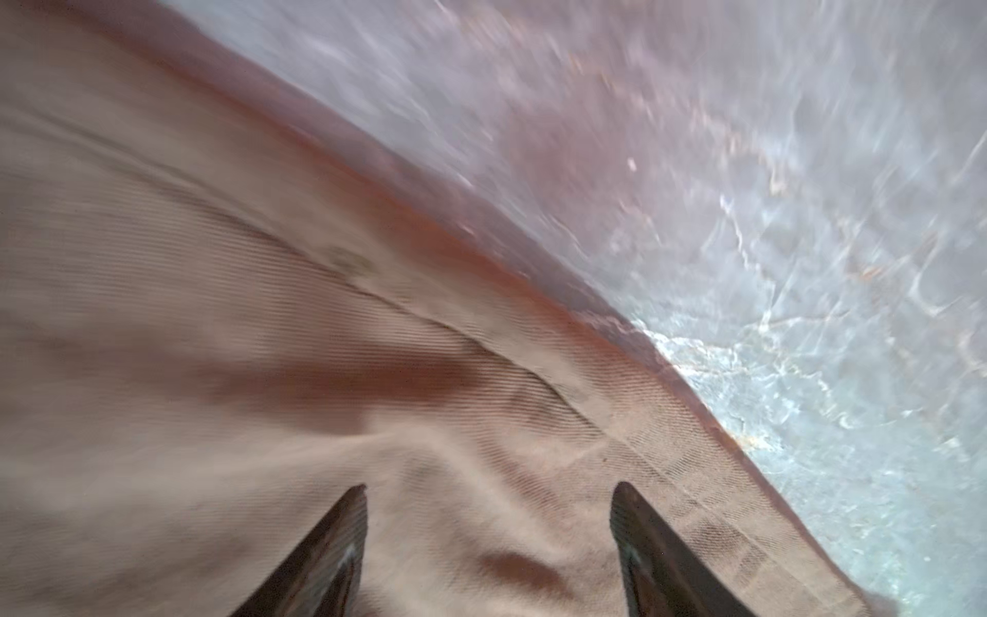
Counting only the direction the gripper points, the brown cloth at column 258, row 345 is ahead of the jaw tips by 2.8 centimetres.
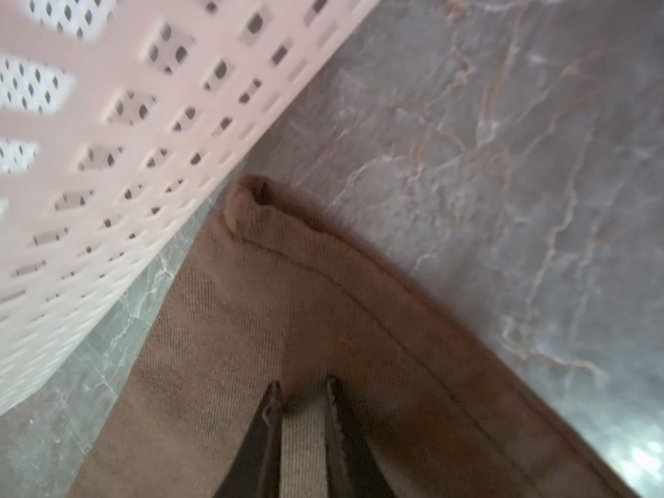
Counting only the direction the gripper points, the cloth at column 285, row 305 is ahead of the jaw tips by 2.1 centimetres.
